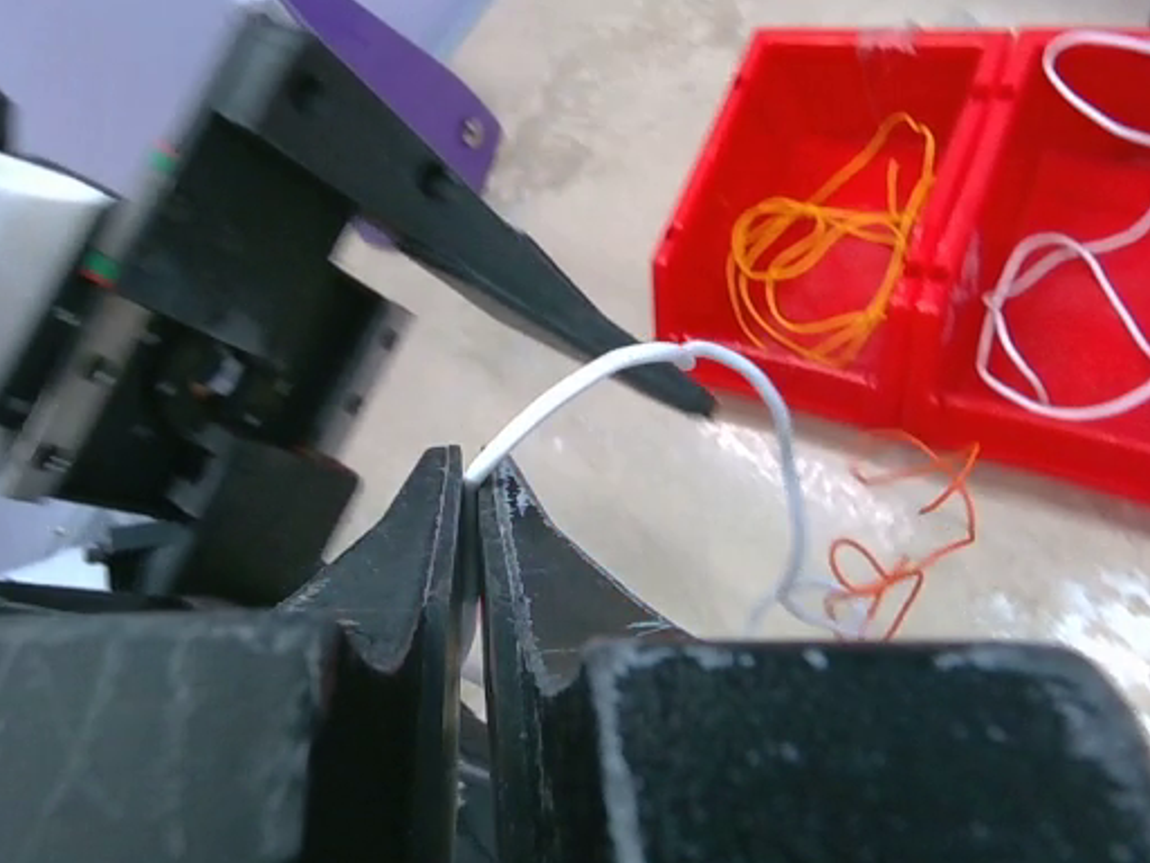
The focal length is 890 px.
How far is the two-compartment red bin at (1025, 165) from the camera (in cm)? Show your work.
True size ≈ 17.8 cm
Edge pixels: (905, 431), (1011, 33)
Size in pixels = √((1011 - 905)² + (431 - 33)²) = 412 px
Depth = focal length × true size / size in pixels = 890 × 17.8 / 412 = 38.5 cm
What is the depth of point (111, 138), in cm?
61.6
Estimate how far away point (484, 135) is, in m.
0.61
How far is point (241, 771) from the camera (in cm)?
3.1
